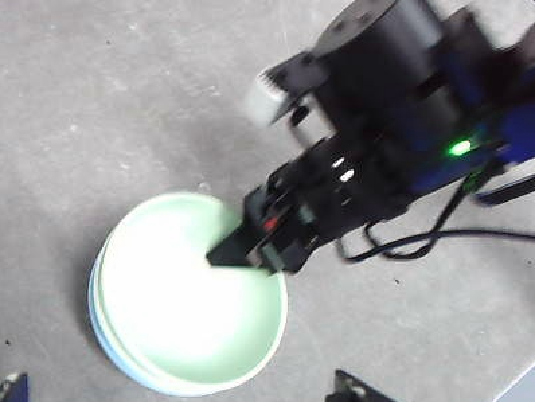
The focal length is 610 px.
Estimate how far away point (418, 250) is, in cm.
57.5
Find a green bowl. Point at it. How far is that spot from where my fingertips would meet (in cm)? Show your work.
Where the fingertips would meet: at (178, 392), depth ≈ 13.3 cm
Green bowl: at (200, 326), depth ≈ 47.0 cm
Forward = object depth - fingertip depth = 47.0 - 13.3 = 33.7 cm
Right of the fingertips ≈ 1.7 cm
Down from the fingertips ≈ 1.7 cm
Distance = √(forward² + right² + down²) = √(33.7² + 1.7² + 1.7²) = 33.8 cm
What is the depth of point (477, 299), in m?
0.583
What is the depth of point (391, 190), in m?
0.368
